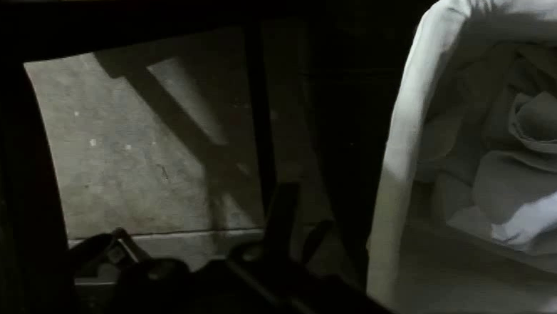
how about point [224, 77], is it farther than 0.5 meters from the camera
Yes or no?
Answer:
yes
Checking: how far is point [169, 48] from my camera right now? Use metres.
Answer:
1.03 meters
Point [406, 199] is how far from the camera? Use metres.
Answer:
0.37 meters
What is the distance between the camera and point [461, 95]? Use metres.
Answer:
0.47 meters
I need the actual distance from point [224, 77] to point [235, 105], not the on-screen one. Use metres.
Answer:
0.06 meters
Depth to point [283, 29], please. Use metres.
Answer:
0.95 meters
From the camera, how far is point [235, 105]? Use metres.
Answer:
1.03 meters
